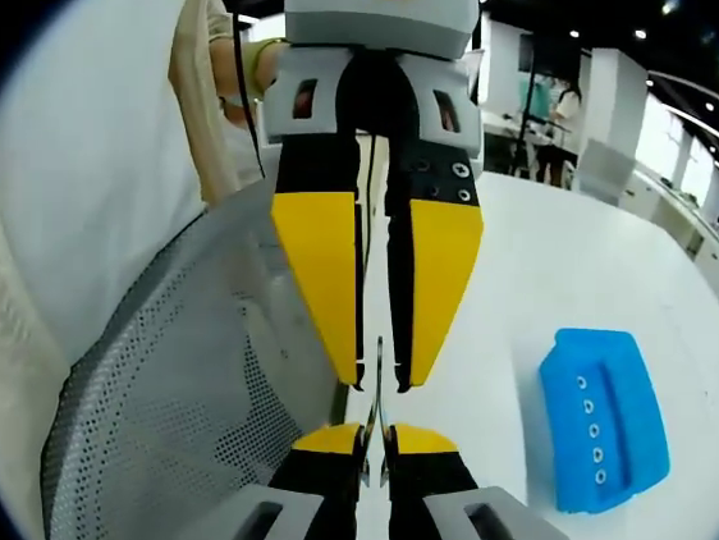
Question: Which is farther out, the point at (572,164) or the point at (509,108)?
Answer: point at (509,108)

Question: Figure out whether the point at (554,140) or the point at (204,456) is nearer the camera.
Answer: point at (204,456)

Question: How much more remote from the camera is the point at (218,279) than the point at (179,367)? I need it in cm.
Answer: 4.3

